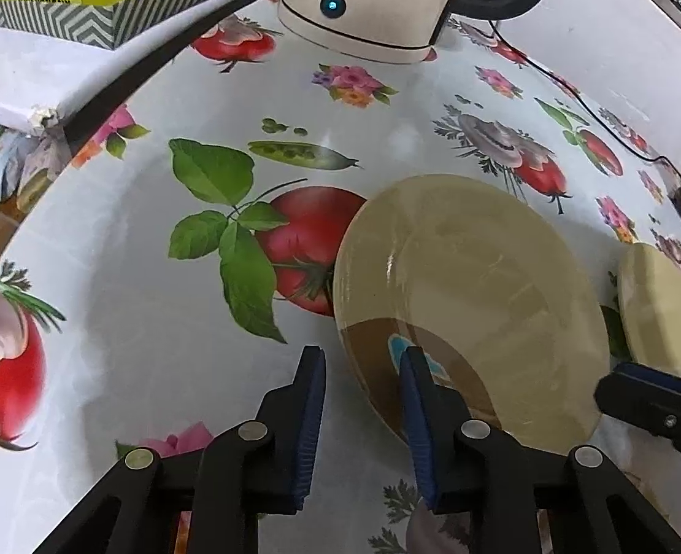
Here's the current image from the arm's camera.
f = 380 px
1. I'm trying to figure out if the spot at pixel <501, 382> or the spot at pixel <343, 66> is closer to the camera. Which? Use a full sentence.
Of the spot at pixel <501, 382> and the spot at pixel <343, 66>, the one in front from the camera's view is the spot at pixel <501, 382>.
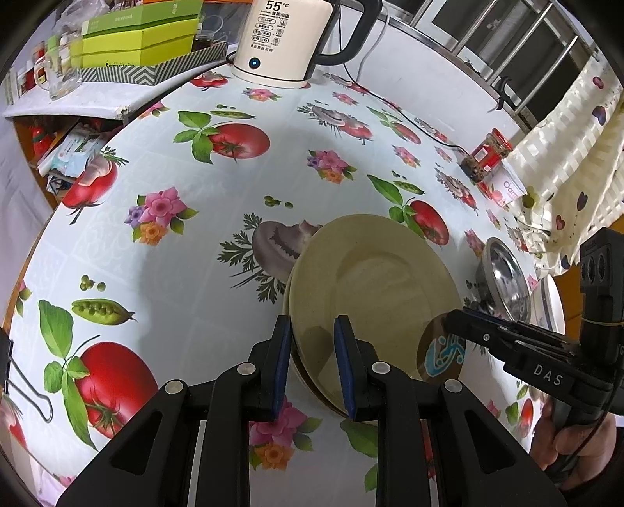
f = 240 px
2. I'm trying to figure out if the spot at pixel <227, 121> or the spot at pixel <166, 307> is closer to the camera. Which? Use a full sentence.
Of the spot at pixel <227, 121> and the spot at pixel <166, 307>, the one in front from the camera's view is the spot at pixel <166, 307>.
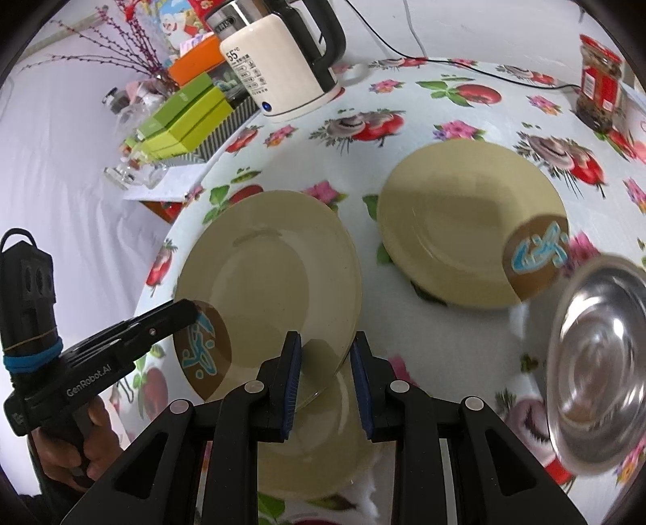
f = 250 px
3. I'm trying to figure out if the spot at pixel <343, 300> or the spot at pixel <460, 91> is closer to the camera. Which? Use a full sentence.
Of the spot at pixel <343, 300> and the spot at pixel <460, 91>, the one in front from the camera's view is the spot at pixel <343, 300>.
